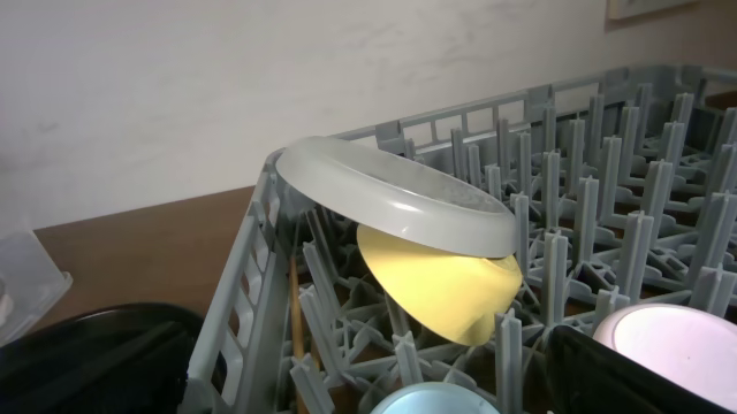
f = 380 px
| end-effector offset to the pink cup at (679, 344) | right: 11.8 centimeters, down: 3.4 centimeters, forward: 3.4 centimeters |
